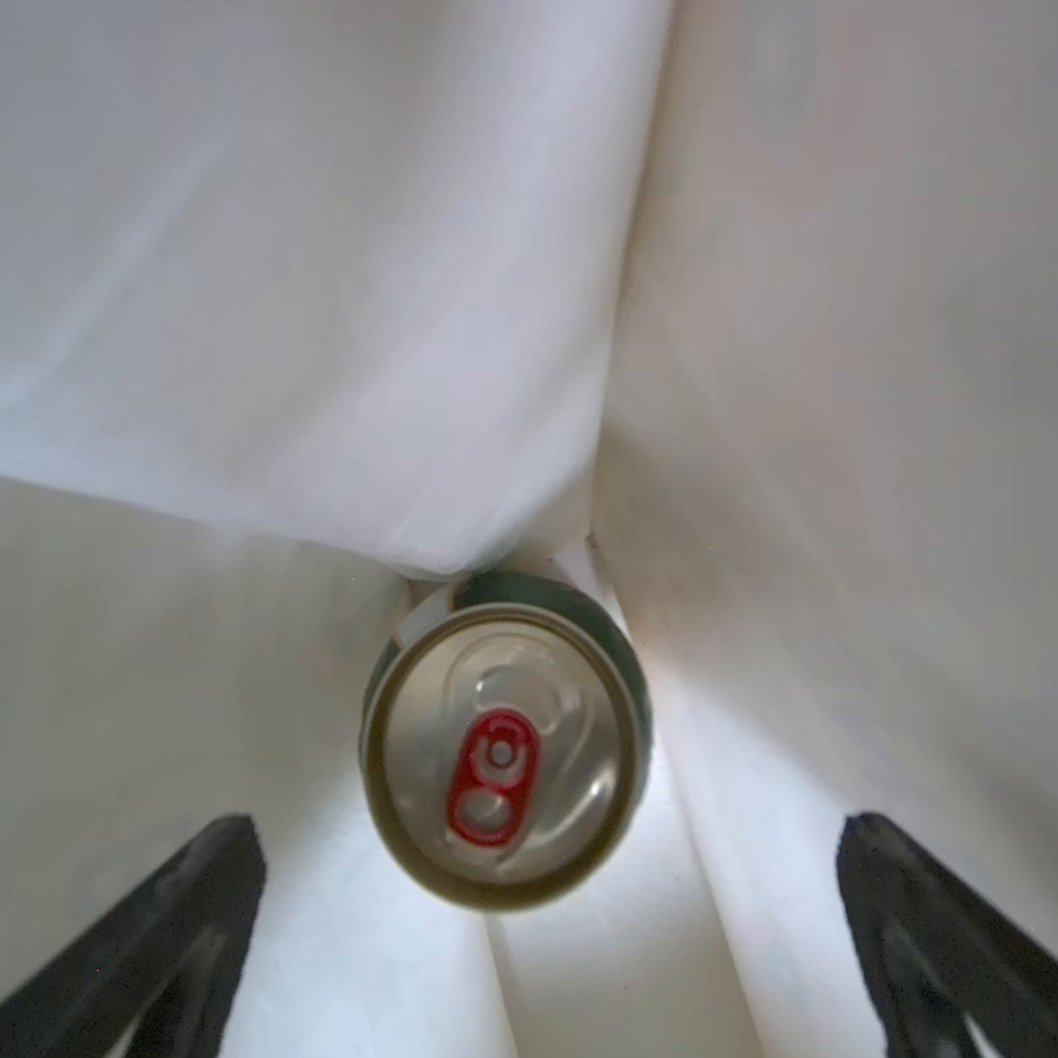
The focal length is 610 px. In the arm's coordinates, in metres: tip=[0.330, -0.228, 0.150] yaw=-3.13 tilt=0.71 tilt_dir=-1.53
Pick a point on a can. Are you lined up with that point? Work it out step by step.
Can: pixel (504, 708)
Going straight down, the gripper lands at: (550, 818)
Offset right in the image ≈ -0.009 m
Offset up in the image ≈ 0.019 m
Image right, in the arm's axes = (cos(yaw), sin(yaw)) = (cos(-3.13), sin(-3.13)) = (-1.000, -0.012)
Image up, in the arm's axes = (-sin(yaw), cos(yaw)) = (0.012, -1.000)
Move = offset right * image right + offset up * image up = -0.009 * (-1.000, -0.012) + 0.019 * (0.012, -1.000) = (0.009, -0.019) m
Target = tip + move = (0.330, -0.228) + (0.009, -0.019) = (0.339, -0.247) m
Length of the move = sqrt(0.009^2 + (-0.019)^2) = 0.021 m
Lined up (within 0.02 m)? 0.021 >= 0.02, so no
